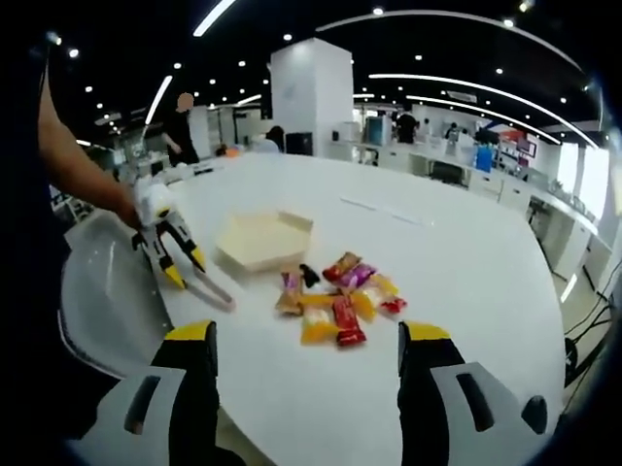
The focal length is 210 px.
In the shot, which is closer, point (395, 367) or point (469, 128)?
point (395, 367)

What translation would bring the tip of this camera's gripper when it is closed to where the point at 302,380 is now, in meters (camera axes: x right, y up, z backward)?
(-0.017, -0.114, -0.069)

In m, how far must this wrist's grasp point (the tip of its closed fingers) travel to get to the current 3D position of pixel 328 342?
0.143

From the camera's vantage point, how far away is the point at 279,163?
1289mm

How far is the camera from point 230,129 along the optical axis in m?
5.628

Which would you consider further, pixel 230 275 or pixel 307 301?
pixel 230 275

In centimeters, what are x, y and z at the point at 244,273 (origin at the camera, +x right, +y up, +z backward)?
(-11.7, -7.2, -36.7)

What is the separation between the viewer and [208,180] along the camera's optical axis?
41.03 inches

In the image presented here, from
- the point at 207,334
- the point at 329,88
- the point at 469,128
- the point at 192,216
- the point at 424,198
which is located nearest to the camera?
the point at 207,334

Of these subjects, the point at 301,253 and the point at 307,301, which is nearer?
the point at 307,301

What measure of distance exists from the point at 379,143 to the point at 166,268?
2.614 meters

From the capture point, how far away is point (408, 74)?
3323 millimetres

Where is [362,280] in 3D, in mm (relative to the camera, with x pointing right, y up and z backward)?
(88, -74, -319)

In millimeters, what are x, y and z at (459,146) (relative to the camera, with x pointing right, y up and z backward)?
(1740, 1017, -1732)

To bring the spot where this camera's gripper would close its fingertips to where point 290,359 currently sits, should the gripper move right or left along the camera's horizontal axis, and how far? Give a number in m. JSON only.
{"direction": "left", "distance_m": 0.033}

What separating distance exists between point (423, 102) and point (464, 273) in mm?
7050

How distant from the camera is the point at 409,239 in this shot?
450 millimetres

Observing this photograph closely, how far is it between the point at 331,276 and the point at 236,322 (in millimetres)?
171

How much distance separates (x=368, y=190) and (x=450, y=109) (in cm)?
682.1

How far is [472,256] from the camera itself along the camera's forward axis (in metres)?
0.371

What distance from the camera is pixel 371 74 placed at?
12.940 ft

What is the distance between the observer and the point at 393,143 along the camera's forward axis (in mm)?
2589

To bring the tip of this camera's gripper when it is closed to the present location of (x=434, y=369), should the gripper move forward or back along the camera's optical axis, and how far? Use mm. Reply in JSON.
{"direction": "back", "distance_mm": 69}

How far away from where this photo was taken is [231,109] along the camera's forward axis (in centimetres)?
530.4

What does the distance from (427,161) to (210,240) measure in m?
3.251

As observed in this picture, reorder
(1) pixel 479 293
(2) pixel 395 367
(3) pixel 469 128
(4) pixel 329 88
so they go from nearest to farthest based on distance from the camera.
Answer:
(2) pixel 395 367
(1) pixel 479 293
(4) pixel 329 88
(3) pixel 469 128

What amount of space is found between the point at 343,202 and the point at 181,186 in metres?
0.903
